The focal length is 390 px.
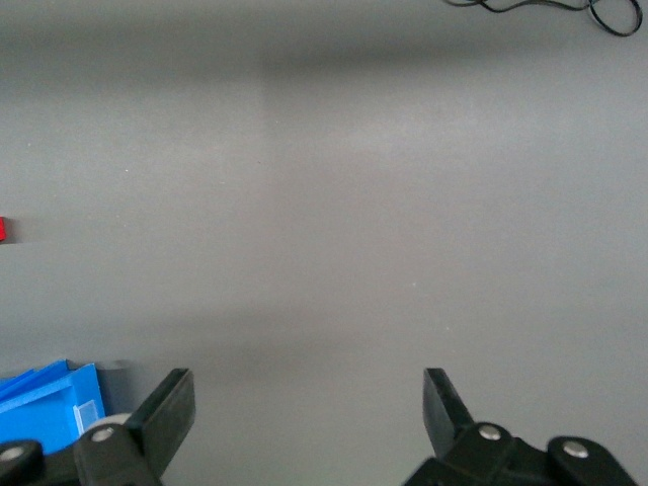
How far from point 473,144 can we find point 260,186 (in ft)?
1.01

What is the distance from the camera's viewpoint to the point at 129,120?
0.56 metres

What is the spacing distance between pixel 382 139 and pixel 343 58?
122mm

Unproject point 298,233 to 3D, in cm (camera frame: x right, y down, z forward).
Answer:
(-4.1, -1.6, 57.1)

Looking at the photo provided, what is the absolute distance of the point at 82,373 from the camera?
0.55 m

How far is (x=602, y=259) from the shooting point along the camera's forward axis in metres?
0.57

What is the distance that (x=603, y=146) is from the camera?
1.785 ft

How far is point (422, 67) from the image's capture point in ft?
1.76

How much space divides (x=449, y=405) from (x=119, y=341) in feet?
2.00

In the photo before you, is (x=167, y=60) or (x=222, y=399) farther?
(x=222, y=399)

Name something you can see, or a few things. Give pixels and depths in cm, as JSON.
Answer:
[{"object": "red cube", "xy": [1, 231], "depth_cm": 57.7}]

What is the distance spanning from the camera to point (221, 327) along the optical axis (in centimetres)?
59.4

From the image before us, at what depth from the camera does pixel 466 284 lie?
0.57m

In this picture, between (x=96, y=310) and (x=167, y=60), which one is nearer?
(x=167, y=60)

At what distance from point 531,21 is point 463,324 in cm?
43.1

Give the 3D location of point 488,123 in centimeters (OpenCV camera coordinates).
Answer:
(22.6, -17.0, 54.4)

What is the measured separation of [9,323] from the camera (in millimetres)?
608
